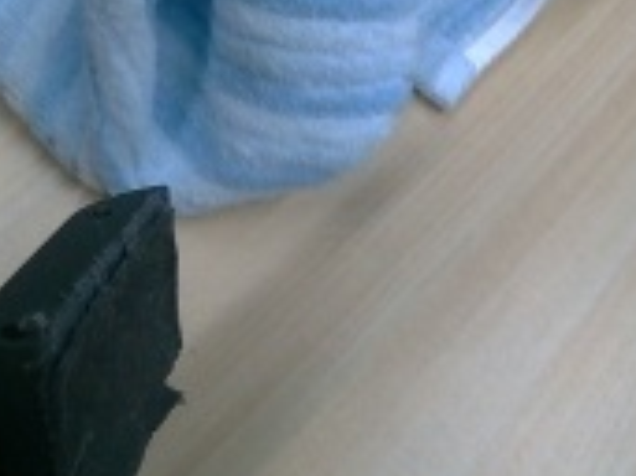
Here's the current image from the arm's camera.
(1) Depth estimate for point [463, 198], please.
Solution: 19.0 centimeters
(2) How far off is point [340, 329] from whoever took this picture?
Solution: 17.3 centimeters
(3) Assess if point [76, 418] is at a larger distance from the camera than point [608, 76]. Reply YES or NO.
Solution: NO
(4) So is point [567, 295] further from the camera than 9 centimeters, would you say? Reply YES or NO.
Solution: YES
(5) please estimate depth for point [600, 329]
Solution: 18.8 centimeters
